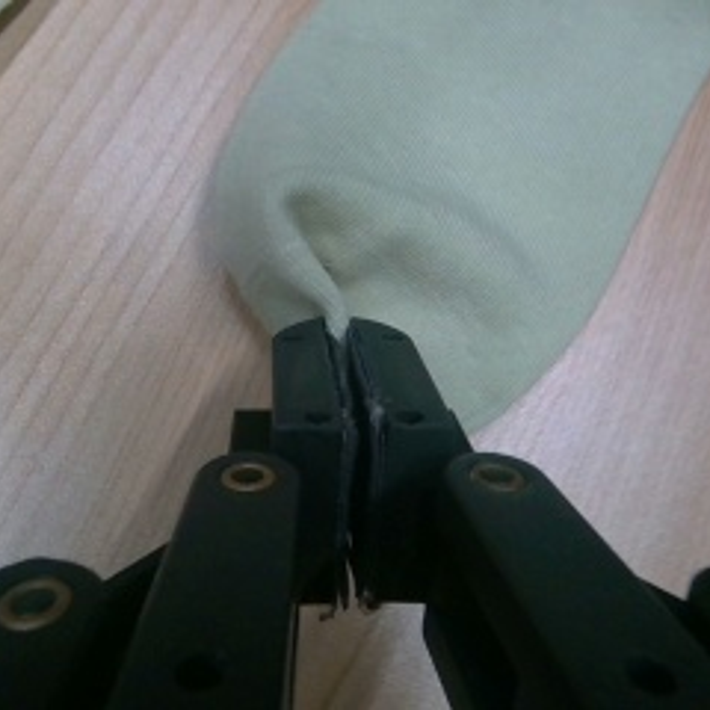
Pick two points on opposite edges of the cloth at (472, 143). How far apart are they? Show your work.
True size ≈ 7.9 cm
Opposite edges: (288, 45), (632, 229)
Apparent size = √((632 - 288)² + (229 - 45)²) = 390 px
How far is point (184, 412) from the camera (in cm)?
11.3
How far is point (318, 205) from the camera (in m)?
0.103
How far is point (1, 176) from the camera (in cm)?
12.4
